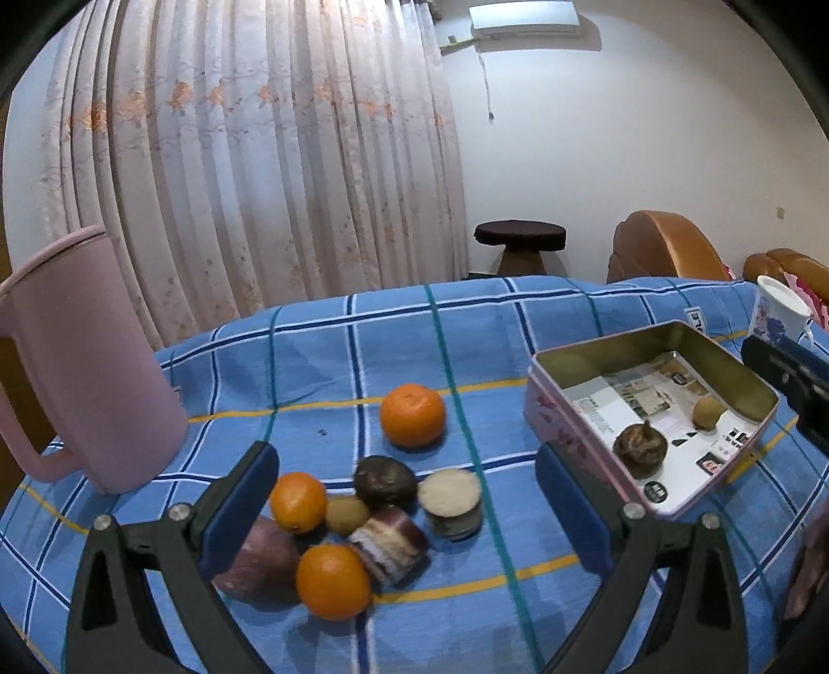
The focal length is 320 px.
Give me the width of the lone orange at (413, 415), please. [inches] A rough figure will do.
2 inches
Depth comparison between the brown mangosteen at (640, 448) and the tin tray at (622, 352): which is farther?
the tin tray
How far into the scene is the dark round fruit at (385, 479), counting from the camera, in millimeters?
Estimated at 169 millimeters.
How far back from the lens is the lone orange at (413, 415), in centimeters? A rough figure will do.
Roughly 21 centimeters.
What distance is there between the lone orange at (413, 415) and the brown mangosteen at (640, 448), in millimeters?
It comes to 154 millimeters.
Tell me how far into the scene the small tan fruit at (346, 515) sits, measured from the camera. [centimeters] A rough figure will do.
I'd say 15 centimeters.
